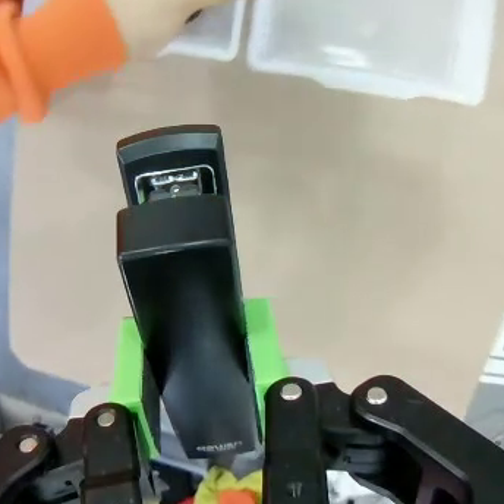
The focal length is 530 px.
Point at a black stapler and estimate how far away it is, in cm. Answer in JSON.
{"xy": [180, 279], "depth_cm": 11.8}
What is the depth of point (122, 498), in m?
0.08
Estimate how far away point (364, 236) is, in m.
0.54
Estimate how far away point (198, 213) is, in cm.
12.0
